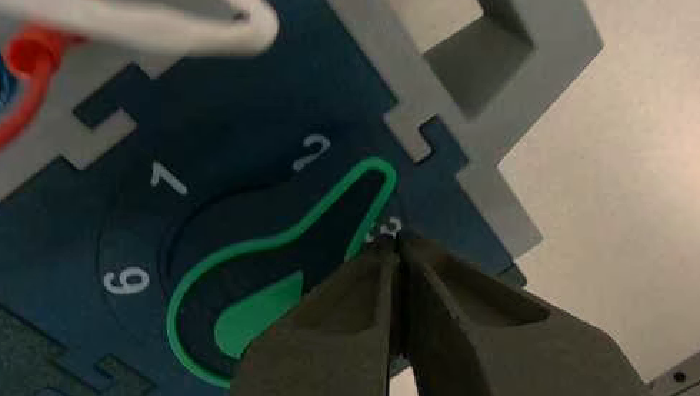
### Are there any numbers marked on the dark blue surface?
Yes, there are.

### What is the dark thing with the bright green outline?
It looks like a rotary knob with a pointed end.

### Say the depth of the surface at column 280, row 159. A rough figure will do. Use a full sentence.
The range from the camera to the surface at column 280, row 159 is 138 mm.

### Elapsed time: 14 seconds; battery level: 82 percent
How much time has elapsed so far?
14 seconds

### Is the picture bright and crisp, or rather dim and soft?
It is rather dim and a little soft.

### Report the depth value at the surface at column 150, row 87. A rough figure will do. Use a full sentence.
The camera depth at the surface at column 150, row 87 is 123 mm.

